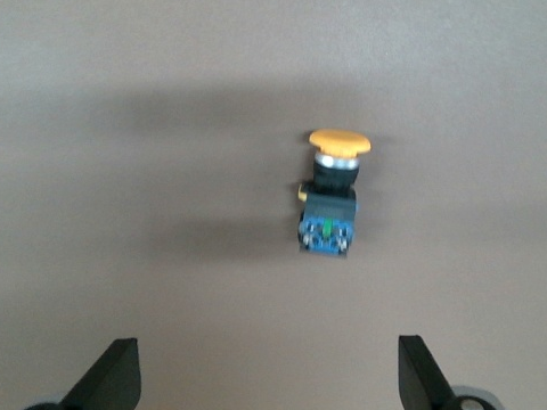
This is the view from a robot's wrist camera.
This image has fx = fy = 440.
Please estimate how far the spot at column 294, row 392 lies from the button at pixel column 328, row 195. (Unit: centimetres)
17 cm
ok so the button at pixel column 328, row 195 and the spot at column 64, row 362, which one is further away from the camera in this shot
The spot at column 64, row 362
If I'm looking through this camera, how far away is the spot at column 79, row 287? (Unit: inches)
14 in
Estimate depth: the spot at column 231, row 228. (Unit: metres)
0.32 m
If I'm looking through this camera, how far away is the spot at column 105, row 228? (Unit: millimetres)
332 mm
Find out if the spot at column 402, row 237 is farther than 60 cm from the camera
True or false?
False
